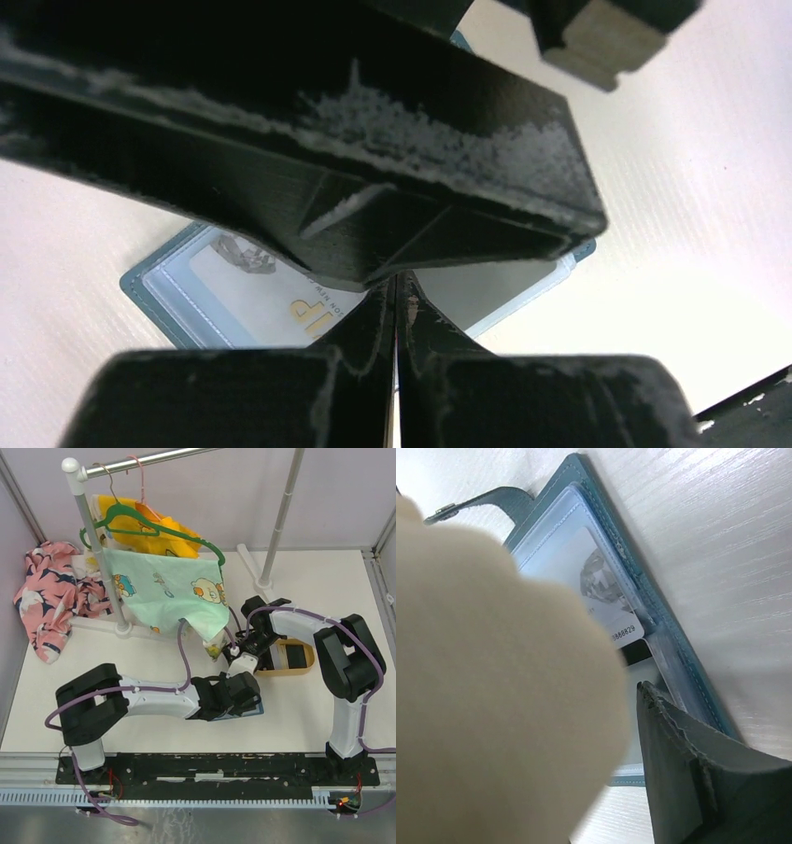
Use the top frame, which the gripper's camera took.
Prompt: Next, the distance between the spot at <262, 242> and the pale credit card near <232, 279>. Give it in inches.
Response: Close to 3.2 inches.

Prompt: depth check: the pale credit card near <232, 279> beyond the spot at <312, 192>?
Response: Yes.

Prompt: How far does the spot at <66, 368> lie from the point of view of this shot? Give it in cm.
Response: Somewhere near 16.0 centimetres.

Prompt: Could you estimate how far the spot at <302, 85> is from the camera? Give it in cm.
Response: Looks like 3.1 centimetres.

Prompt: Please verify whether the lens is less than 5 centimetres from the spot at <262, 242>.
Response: No.

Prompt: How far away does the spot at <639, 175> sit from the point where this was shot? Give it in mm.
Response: That's 164 millimetres.

